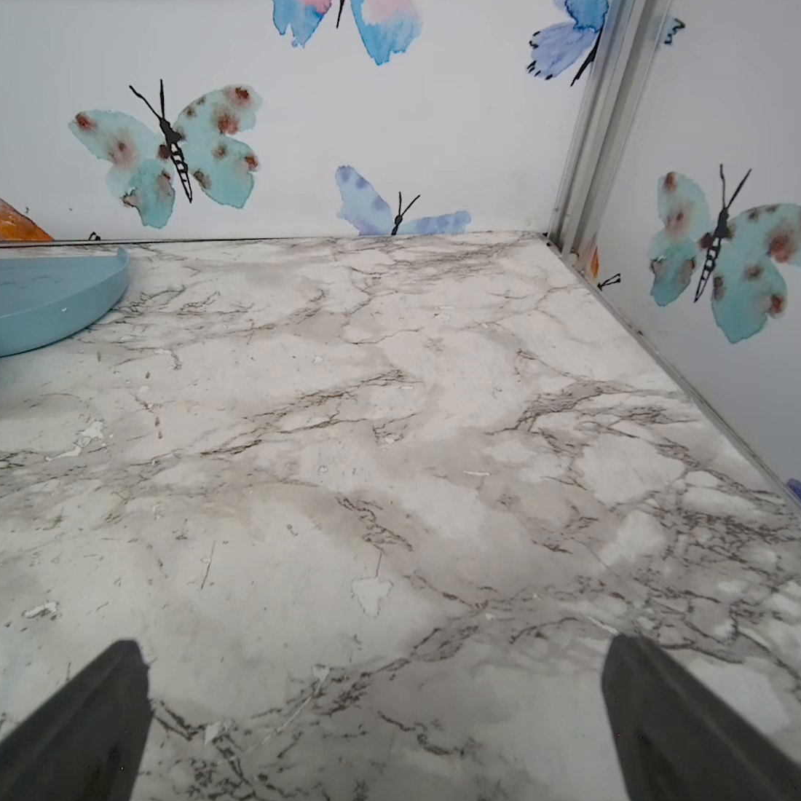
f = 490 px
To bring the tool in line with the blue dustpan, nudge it left.
